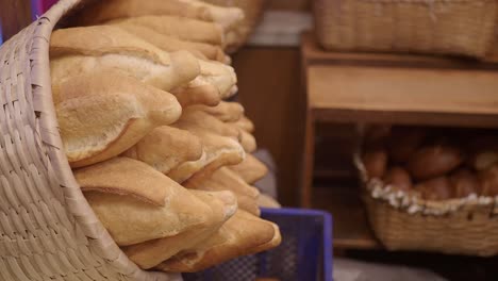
The depth of the round bread bun at (x=434, y=162) minus the depth of the crusty bread loaf at (x=118, y=58) comes out to 65 cm.
The 3D distance between the crusty bread loaf at (x=118, y=58) and the round bread bun at (x=434, y=162) comes to 83 cm.
In this photo, of the surface at (x=256, y=65) and the surface at (x=251, y=229), the one closer to the camera is the surface at (x=251, y=229).
In camera coordinates, the surface at (x=446, y=226) has a depth of 157 cm.
